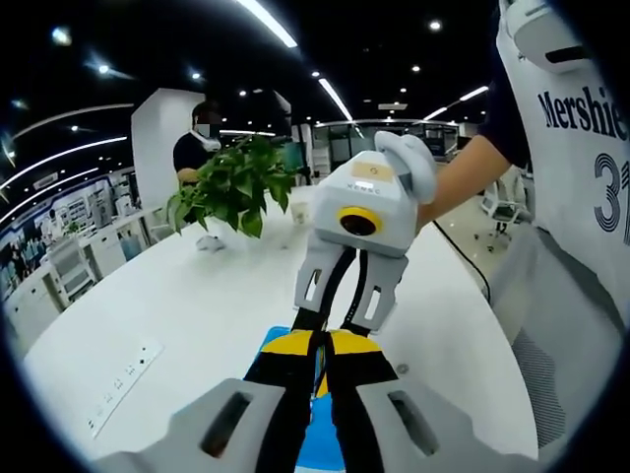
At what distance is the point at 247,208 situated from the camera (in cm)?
52.0

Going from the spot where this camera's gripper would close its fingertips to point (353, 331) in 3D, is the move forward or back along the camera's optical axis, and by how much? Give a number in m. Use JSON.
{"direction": "forward", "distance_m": 0.028}

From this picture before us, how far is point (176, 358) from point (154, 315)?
0.167m

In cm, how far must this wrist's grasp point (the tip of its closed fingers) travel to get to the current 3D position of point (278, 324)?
23.9

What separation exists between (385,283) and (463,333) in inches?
8.94

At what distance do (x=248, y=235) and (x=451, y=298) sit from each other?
51.6 centimetres

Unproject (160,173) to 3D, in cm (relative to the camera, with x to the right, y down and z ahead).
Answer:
(-241.4, -97.6, 240.1)

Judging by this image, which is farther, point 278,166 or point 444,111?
point 444,111

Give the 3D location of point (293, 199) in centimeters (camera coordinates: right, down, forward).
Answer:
(-14.8, -23.0, 123.4)

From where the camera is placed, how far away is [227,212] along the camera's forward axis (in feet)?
1.550

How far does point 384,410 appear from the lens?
0.042 metres

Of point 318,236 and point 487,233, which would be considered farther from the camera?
point 487,233

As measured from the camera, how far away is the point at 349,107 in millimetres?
4925

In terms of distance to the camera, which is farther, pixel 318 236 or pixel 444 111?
pixel 444 111

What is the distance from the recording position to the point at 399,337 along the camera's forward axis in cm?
27.0

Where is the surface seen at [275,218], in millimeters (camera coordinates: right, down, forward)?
(-194, -87, 915)

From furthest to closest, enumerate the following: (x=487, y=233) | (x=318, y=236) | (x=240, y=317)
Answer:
1. (x=487, y=233)
2. (x=240, y=317)
3. (x=318, y=236)

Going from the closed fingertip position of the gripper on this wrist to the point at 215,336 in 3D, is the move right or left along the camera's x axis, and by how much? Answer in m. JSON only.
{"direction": "left", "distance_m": 0.182}

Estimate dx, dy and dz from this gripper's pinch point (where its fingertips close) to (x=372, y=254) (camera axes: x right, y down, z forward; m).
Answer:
(0.040, -0.045, 0.045)

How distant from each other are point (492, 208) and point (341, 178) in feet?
7.575

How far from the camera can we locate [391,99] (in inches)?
165.81

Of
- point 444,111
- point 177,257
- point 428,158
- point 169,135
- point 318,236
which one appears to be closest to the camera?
point 428,158

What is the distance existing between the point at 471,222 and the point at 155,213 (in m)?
4.594

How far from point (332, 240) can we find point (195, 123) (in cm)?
153.6

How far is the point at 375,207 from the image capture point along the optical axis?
0.370ft

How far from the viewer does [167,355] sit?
24.2cm

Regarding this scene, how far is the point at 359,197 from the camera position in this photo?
0.372 feet
